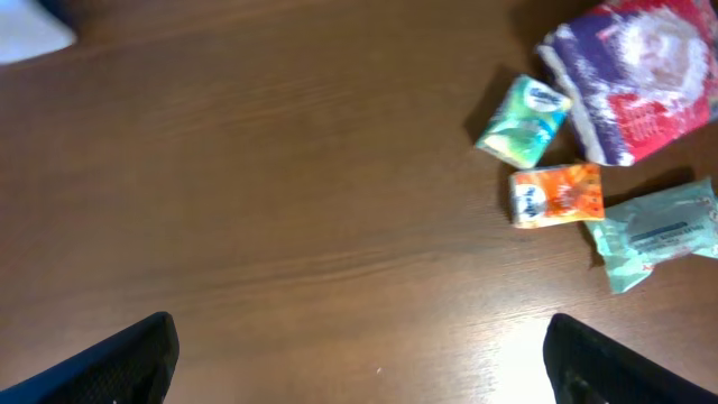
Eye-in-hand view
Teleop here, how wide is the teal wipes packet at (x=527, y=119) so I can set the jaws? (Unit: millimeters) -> about 54 mm
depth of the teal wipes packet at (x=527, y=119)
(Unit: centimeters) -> about 33.0 cm
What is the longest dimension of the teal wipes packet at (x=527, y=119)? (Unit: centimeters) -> about 7.7 cm
